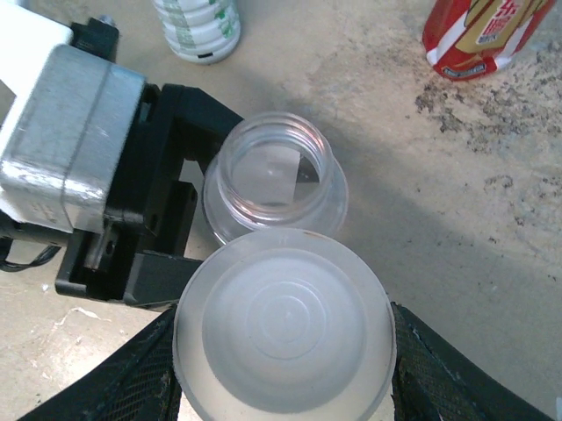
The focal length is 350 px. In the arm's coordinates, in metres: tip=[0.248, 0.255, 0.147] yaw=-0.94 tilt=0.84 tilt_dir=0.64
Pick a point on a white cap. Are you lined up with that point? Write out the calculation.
White cap: pixel (284, 329)
Where the gripper would land if lowered vertically: (286, 325)
Offset right in the image ≈ -0.001 m
Offset up in the image ≈ -0.001 m
Image right, in the arm's axes = (cos(yaw), sin(yaw)) = (cos(-0.94), sin(-0.94)) = (0.590, -0.808)
Image up, in the arm's axes = (-sin(yaw), cos(yaw)) = (0.808, 0.590)
Move = offset right × image right + offset up × image up = -0.001 × (0.590, -0.808) + (-0.001) × (0.808, 0.590) = (-0.001, 0.000) m
New position = tip + move = (0.248, 0.255) + (-0.001, 0.000) = (0.247, 0.255) m
Distance to move = √((-0.001)² + 0.000²) = 0.001 m
Lined up (within 0.02 m)? 0.001 < 0.02, so yes
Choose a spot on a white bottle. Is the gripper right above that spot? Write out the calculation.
White bottle: pixel (202, 28)
Where the gripper would land if lowered vertically: (286, 325)
Offset right in the image ≈ -0.067 m
Offset up in the image ≈ 0.226 m
Image right, in the arm's axes = (cos(yaw), sin(yaw)) = (cos(-0.94), sin(-0.94)) = (0.590, -0.808)
Image up, in the arm's axes = (-sin(yaw), cos(yaw)) = (0.808, 0.590)
Move = offset right × image right + offset up × image up = -0.067 × (0.590, -0.808) + 0.226 × (0.808, 0.590) = (0.143, 0.187) m
New position = tip + move = (0.248, 0.255) + (0.143, 0.187) = (0.391, 0.442) m
Distance to move = √(0.143² + 0.187²) = 0.235 m
Lined up (within 0.02 m)? 0.235 ≥ 0.02, so no
